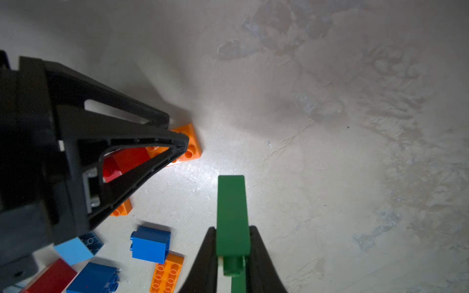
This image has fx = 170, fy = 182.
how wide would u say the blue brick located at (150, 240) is roughly 42 mm
